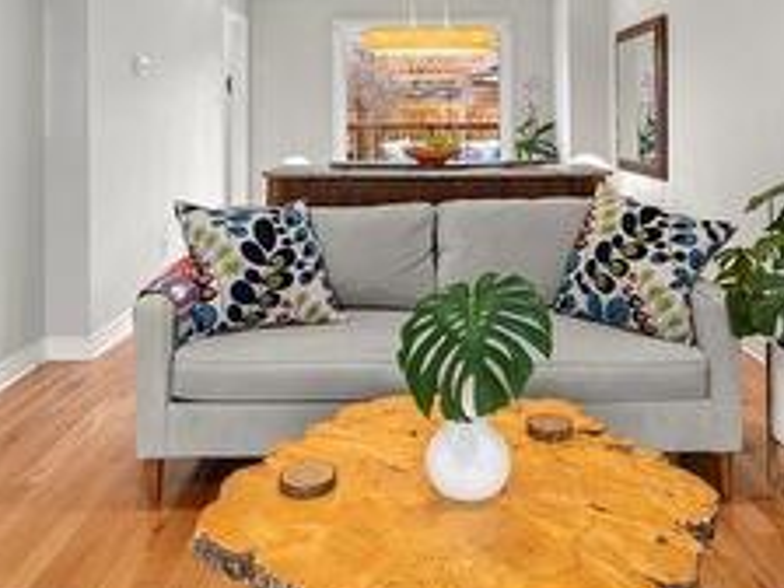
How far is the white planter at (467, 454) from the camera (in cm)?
168.3
